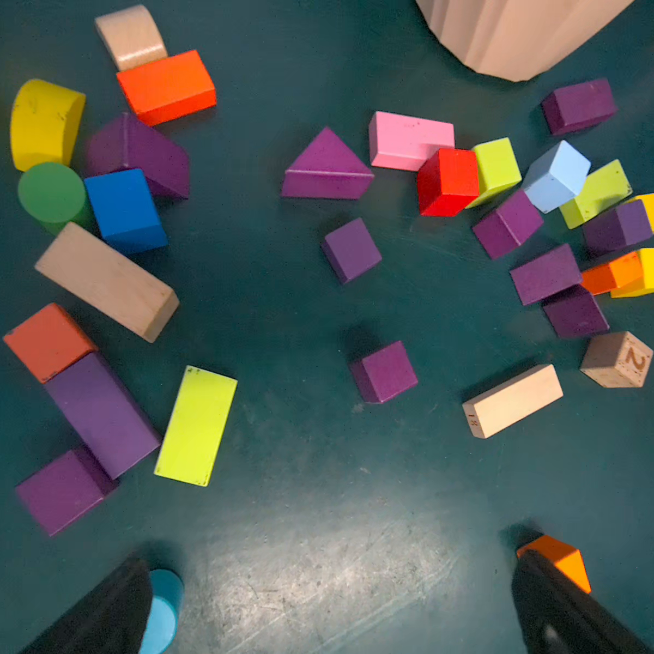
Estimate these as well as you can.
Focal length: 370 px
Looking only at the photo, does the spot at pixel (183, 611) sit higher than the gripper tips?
no

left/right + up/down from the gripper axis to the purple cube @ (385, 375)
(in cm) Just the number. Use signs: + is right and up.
[3.4, -2.3]

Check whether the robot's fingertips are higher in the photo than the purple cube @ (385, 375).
no

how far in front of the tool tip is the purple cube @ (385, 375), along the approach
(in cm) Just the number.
13.1

